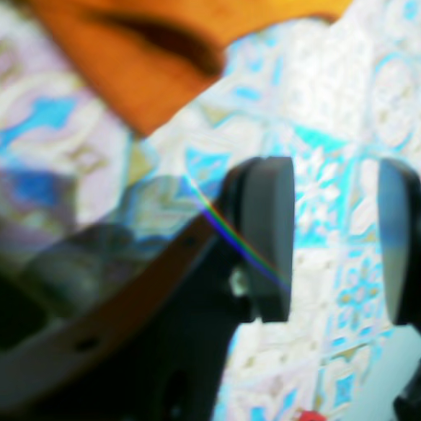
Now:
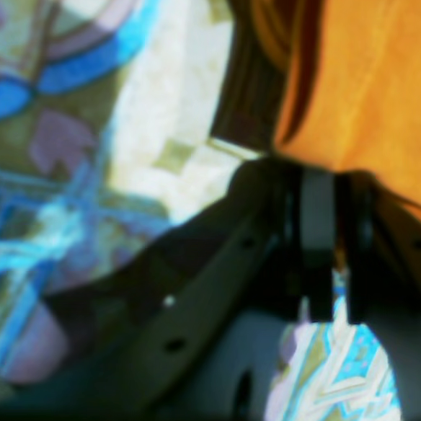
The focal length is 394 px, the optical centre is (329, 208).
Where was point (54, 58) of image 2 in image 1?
out of view
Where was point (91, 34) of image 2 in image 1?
out of view
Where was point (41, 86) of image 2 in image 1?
out of view
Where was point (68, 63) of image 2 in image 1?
out of view
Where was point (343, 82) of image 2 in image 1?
out of view
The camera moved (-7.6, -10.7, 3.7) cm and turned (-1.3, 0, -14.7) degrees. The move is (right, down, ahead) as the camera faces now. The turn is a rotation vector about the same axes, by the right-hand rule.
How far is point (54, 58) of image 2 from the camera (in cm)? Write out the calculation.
In image 1: out of view, so can't triangulate
Depth by eye ≈ 6.6 cm
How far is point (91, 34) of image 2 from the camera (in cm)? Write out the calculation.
In image 1: out of view, so can't triangulate
Depth by eye ≈ 6.9 cm
